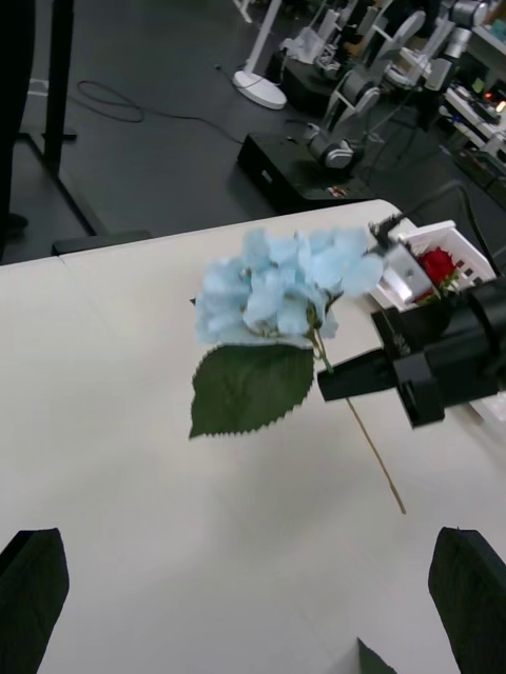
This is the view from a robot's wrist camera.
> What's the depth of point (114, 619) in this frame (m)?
roughly 0.329 m
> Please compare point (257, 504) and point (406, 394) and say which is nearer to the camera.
point (406, 394)
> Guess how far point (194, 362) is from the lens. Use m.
roughly 0.517 m
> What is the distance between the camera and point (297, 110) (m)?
roughly 3.514 m
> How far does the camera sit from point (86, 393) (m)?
roughly 0.434 m
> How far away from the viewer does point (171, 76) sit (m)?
roughly 2.875 m
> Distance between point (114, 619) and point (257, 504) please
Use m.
roughly 0.168 m
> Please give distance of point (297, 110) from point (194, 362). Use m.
roughly 3.624 m
